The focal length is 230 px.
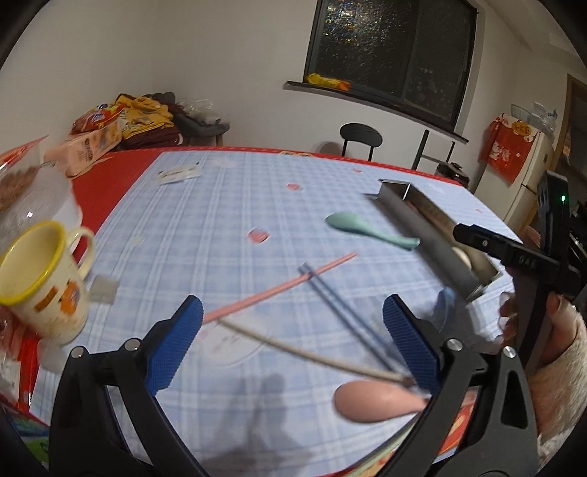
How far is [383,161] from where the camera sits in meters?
1.45

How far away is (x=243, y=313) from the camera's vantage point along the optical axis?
0.20 meters

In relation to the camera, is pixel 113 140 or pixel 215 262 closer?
pixel 215 262

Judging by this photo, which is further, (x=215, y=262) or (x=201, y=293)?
(x=215, y=262)

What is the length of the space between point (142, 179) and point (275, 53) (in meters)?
1.05

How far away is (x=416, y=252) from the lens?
12.37 inches

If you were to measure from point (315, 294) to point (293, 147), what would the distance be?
3.989 ft

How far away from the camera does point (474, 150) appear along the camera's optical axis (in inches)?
58.08

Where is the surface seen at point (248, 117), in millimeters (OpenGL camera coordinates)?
(-253, 659, -1126)

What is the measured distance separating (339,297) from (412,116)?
61.27 inches

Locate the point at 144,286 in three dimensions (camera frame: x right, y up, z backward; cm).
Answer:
(-15.5, -5.3, -19.4)

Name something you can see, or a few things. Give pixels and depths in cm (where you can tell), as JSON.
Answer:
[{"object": "pink chopstick", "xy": [279, 288], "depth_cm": 22.8}, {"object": "mug", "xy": [40, 282]}, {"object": "cream chopstick", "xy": [303, 353], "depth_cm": 17.5}, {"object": "pink spoon", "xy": [374, 400], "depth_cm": 13.0}, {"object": "dark blue chopsticks", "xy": [341, 315], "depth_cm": 21.2}, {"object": "green spoon", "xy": [361, 228], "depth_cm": 32.4}]

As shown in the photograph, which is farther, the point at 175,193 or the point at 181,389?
the point at 175,193

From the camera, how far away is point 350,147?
4.336ft

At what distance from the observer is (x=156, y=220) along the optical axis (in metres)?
0.28

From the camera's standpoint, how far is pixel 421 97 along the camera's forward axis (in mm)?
1289

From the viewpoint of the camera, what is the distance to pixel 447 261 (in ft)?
0.91

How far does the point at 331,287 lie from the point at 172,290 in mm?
167
